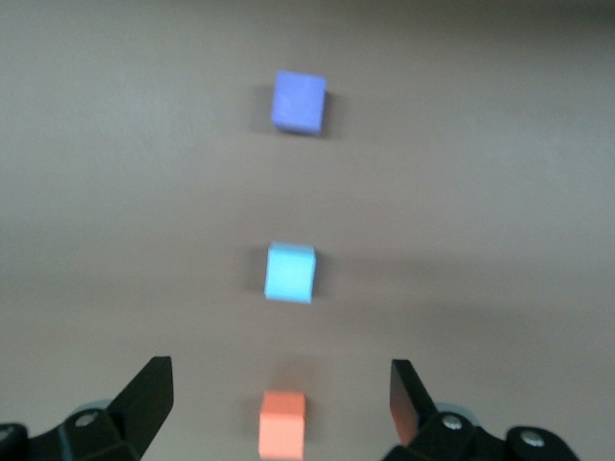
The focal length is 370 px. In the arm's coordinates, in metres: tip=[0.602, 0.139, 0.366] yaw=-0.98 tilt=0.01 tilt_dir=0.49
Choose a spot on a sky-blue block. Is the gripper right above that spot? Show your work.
Sky-blue block: at (291, 263)
Spot straight below the gripper: (299, 245)
Offset right in the image ≈ -0.010 m
Offset up in the image ≈ -0.016 m
Image right, in the arm's axes = (cos(yaw), sin(yaw)) = (cos(-0.98), sin(-0.98)) = (0.557, -0.830)
Image up, in the arm's axes = (-sin(yaw), cos(yaw)) = (0.830, 0.557)
Move = offset right × image right + offset up × image up = -0.010 × (0.557, -0.830) + (-0.016) × (0.830, 0.557) = (-0.019, -0.001) m
New position = tip + move = (0.602, 0.139) + (-0.019, -0.001) = (0.583, 0.138) m
Length of the move = √((-0.019)² + (-0.001)²) = 0.019 m
Lined up (within 0.02 m)? 0.019 < 0.02, so yes
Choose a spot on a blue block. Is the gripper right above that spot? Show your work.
Blue block: at (298, 109)
Spot straight below the gripper: (299, 245)
Offset right in the image ≈ 0.002 m
Offset up in the image ≈ 0.176 m
Image right, in the arm's axes = (cos(yaw), sin(yaw)) = (cos(-0.98), sin(-0.98)) = (0.557, -0.830)
Image up, in the arm's axes = (-sin(yaw), cos(yaw)) = (0.830, 0.557)
Move = offset right × image right + offset up × image up = 0.002 × (0.557, -0.830) + 0.176 × (0.830, 0.557) = (0.147, 0.096) m
New position = tip + move = (0.602, 0.139) + (0.147, 0.096) = (0.749, 0.235) m
Length of the move = √(0.147² + 0.096²) = 0.176 m
Lined up (within 0.02 m)? 0.176 ≥ 0.02, so no
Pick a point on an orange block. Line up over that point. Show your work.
Orange block: at (282, 410)
Spot straight below the gripper: (299, 245)
Offset right in the image ≈ -0.028 m
Offset up in the image ≈ -0.235 m
Image right, in the arm's axes = (cos(yaw), sin(yaw)) = (cos(-0.98), sin(-0.98)) = (0.557, -0.830)
Image up, in the arm's axes = (-sin(yaw), cos(yaw)) = (0.830, 0.557)
Move = offset right × image right + offset up × image up = -0.028 × (0.557, -0.830) + (-0.235) × (0.830, 0.557) = (-0.211, -0.108) m
New position = tip + move = (0.602, 0.139) + (-0.211, -0.108) = (0.391, 0.031) m
Length of the move = √((-0.211)² + (-0.108)²) = 0.237 m
Lined up before moving (within 0.02 m)? 0.237 ≥ 0.02, so no
